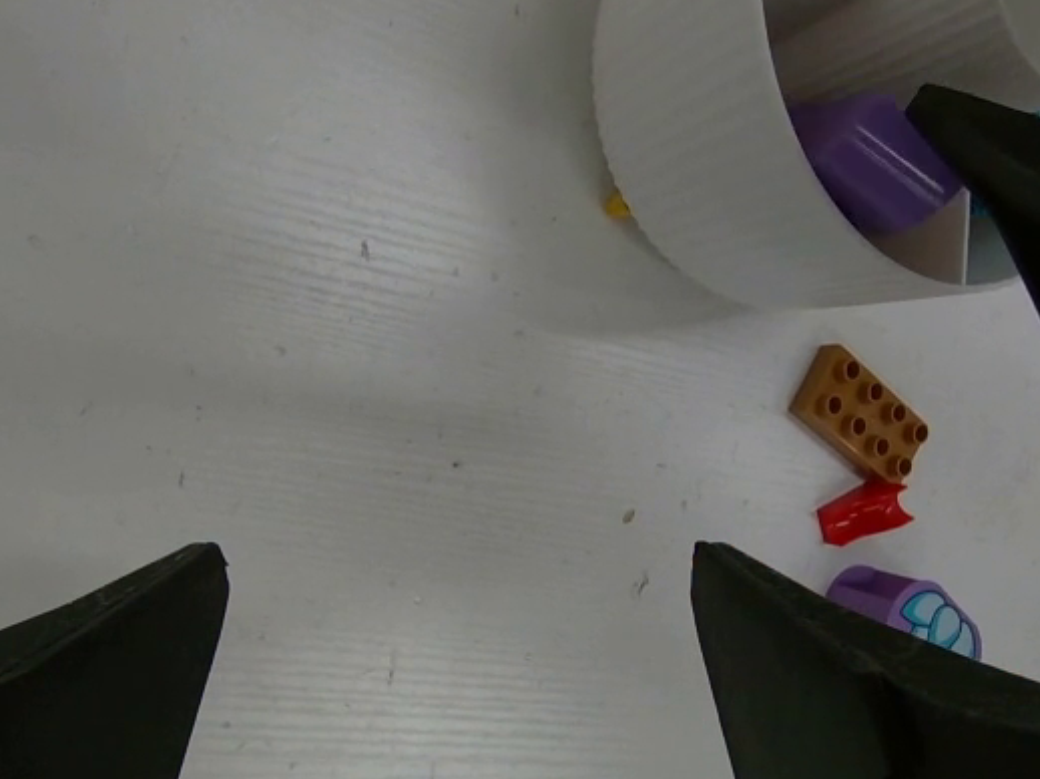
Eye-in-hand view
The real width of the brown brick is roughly 1.3 inches.
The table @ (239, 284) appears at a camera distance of 8.9 inches.
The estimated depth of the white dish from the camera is 8.3 inches.
